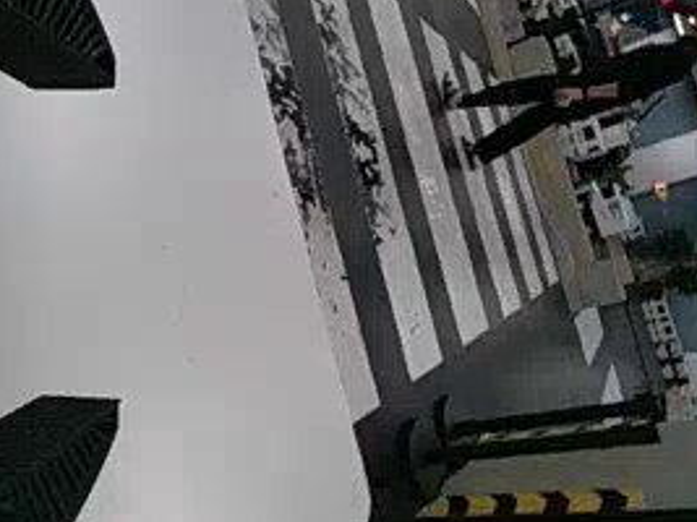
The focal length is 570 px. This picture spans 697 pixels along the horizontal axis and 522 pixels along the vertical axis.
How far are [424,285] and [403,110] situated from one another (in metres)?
1.076

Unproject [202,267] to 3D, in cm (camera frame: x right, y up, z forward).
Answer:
(-12.5, -0.5, 48.1)

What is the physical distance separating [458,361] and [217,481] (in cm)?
270.1

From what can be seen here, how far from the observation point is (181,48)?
1.735ft

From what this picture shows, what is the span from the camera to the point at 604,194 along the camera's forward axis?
8.642m

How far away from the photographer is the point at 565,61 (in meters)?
8.402

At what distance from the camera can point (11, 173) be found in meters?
0.354

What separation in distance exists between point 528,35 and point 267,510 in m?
7.158

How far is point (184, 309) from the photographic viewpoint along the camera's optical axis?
0.450 meters

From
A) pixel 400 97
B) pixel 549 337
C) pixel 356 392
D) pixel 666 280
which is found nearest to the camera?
pixel 356 392

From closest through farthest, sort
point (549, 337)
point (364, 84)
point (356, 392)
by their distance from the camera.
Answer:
point (356, 392) → point (364, 84) → point (549, 337)

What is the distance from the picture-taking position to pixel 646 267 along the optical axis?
13.768m

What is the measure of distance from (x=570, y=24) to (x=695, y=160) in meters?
7.120

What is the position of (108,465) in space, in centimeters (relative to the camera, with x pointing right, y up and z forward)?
(-15.4, -13.1, 36.0)

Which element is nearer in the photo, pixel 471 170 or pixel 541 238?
pixel 471 170

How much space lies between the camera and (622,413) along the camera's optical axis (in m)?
2.369

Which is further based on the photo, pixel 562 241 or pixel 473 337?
pixel 562 241

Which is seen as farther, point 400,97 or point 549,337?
point 549,337

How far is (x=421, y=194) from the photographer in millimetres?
3189

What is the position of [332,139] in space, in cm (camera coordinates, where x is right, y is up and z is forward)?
(-7.0, 52.5, 243.2)

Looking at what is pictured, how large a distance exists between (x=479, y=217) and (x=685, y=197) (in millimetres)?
11665

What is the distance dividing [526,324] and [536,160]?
287.2cm

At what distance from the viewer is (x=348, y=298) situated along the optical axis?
2219mm
